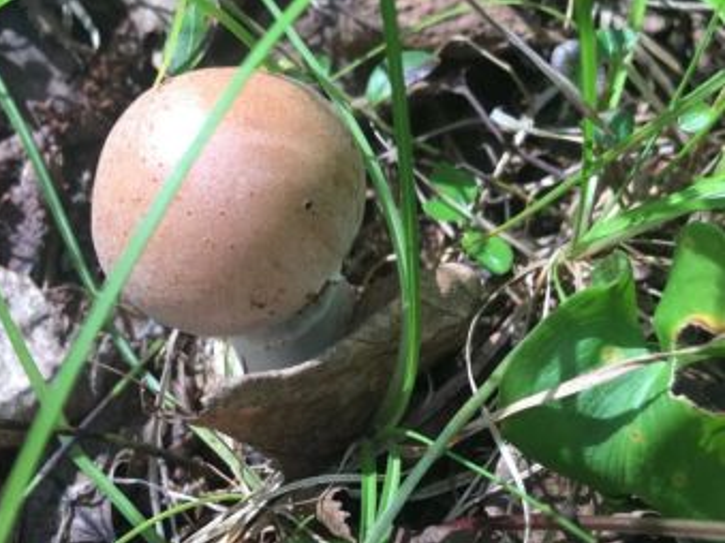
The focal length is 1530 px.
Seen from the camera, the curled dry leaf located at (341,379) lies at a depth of 0.299 m.
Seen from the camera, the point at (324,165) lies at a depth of 0.277 m.
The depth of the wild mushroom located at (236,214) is 0.270 m.
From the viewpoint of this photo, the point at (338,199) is 0.281 m away.
